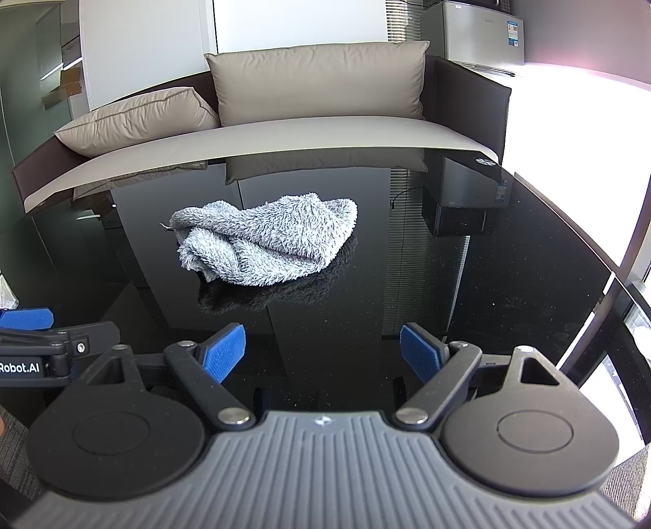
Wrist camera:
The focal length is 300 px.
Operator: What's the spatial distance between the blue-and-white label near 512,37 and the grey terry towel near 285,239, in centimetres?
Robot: Somewhere around 166.5 cm.
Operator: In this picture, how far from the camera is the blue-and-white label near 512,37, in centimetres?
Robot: The depth is 99.6 cm.
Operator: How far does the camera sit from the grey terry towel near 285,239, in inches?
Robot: Approximately 9.5 in.
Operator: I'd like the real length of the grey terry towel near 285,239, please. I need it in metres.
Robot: around 0.150 m
